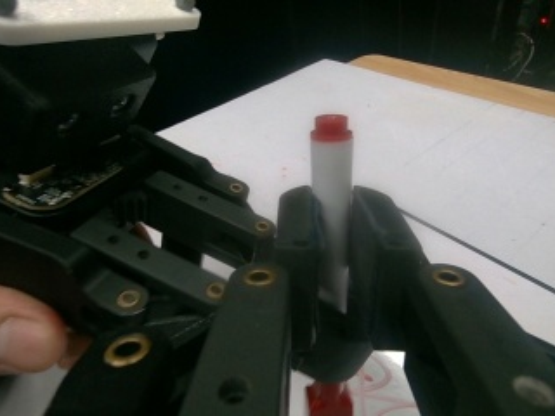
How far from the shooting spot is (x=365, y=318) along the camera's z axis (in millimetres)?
82

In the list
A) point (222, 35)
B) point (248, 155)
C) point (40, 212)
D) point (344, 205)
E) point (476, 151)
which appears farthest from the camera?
point (222, 35)

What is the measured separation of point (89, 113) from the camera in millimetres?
123

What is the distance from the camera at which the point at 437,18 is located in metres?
1.31

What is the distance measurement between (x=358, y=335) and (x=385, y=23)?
59.30 inches

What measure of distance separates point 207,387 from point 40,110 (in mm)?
93

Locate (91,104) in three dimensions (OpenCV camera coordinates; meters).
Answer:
(-0.058, -0.032, 0.121)

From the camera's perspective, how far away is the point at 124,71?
13.2 cm

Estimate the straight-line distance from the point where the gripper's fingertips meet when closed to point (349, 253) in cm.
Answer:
2.0

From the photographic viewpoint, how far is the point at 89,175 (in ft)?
0.42

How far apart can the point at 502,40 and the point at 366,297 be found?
185.4 cm

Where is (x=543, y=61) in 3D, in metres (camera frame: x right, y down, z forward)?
(1.224, -0.674, 1.645)

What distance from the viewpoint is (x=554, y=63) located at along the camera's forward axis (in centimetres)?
161.7

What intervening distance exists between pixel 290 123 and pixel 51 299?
35.3cm

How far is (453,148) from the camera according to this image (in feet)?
1.12

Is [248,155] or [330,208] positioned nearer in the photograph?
[330,208]

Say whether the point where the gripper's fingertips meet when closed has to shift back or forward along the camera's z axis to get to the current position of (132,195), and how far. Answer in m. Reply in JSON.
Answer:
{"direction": "forward", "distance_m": 0.029}

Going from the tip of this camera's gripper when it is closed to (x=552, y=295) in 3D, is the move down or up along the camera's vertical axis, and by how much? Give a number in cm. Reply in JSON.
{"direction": "down", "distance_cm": 4.4}

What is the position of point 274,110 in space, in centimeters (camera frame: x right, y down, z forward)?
(-0.2, -12.0, 46.4)

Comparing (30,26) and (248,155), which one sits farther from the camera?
(248,155)

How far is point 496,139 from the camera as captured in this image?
0.34m

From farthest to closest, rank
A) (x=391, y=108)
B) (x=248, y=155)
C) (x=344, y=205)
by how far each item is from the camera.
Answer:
1. (x=391, y=108)
2. (x=248, y=155)
3. (x=344, y=205)

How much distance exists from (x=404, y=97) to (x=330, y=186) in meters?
0.40

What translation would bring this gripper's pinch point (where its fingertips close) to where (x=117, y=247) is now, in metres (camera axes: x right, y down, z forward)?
(-0.063, 0.005, 0.003)

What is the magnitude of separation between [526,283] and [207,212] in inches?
7.74

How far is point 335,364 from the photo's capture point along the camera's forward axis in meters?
0.10

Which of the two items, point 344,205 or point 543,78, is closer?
point 344,205
